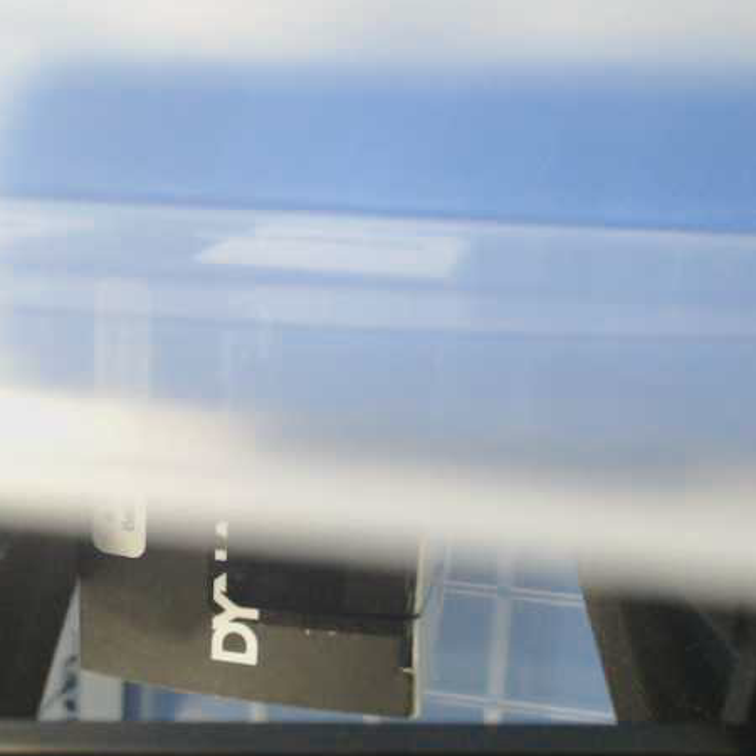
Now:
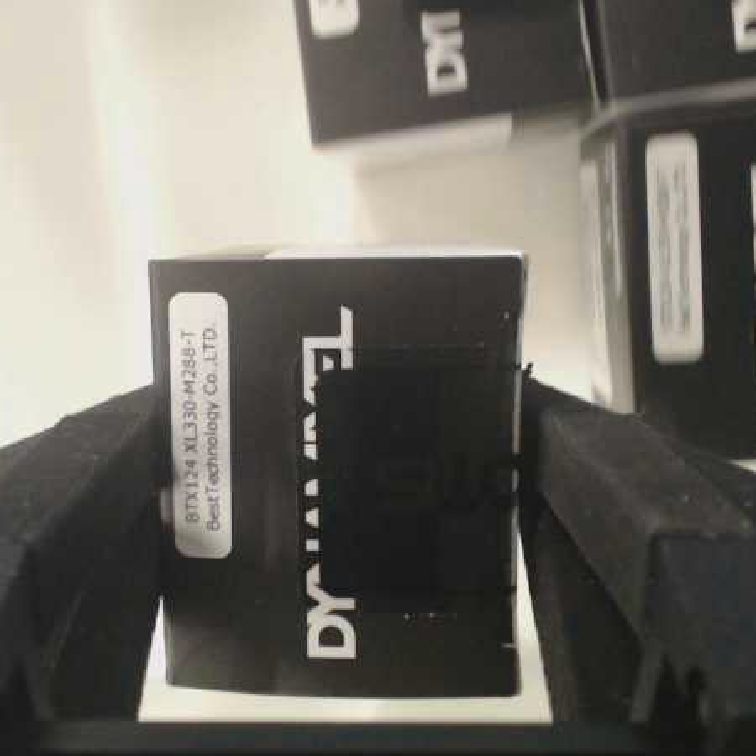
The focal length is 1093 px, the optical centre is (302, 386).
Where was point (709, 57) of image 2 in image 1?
out of view
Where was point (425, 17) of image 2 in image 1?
out of view
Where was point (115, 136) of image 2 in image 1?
out of view
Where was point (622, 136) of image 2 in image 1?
out of view
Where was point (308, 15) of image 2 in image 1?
out of view
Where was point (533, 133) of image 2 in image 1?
out of view
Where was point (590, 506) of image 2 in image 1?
on the gripper
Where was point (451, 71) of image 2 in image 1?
out of view
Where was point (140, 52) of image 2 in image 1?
out of view
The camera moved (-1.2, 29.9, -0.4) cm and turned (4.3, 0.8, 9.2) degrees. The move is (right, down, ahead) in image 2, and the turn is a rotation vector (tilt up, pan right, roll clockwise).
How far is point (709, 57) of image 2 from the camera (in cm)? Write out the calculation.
Match in image 1: out of view, so can't triangulate
Depth ≈ 17.0 cm
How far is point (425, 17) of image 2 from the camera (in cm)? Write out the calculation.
Match in image 1: out of view, so can't triangulate
Depth ≈ 17.6 cm
